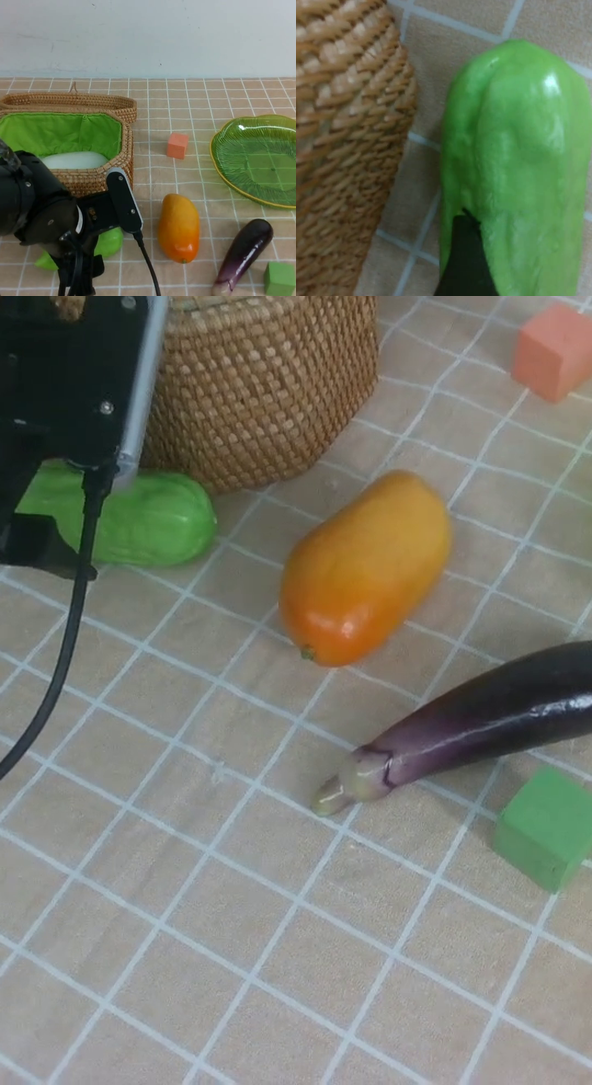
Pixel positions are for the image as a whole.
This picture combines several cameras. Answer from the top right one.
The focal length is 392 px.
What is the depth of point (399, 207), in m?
0.172
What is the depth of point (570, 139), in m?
0.106
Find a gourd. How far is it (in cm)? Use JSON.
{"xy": [519, 161], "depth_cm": 10.4}
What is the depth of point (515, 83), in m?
0.102
